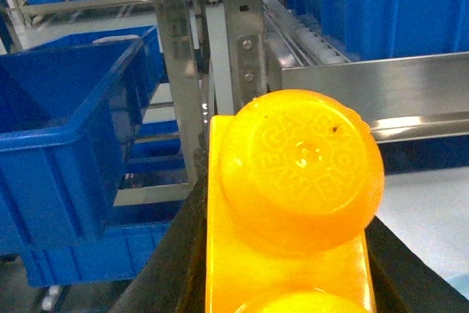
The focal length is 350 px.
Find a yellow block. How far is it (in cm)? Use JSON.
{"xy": [297, 173], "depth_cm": 6.1}
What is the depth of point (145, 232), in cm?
84.4
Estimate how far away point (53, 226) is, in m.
0.448
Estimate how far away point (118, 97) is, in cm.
60.3
